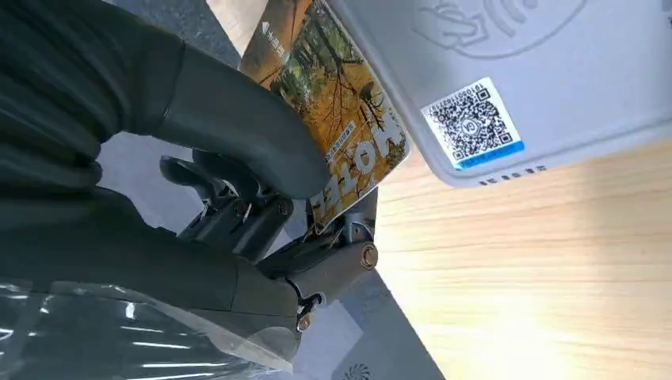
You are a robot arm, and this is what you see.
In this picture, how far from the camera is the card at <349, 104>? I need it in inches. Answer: 4.2in
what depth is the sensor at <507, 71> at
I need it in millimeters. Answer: 91mm
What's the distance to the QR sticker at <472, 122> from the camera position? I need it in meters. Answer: 0.103m
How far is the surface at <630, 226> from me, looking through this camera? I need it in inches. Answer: 5.1in
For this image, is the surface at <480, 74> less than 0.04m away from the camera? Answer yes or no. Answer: No
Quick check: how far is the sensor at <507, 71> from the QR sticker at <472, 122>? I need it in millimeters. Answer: 17mm
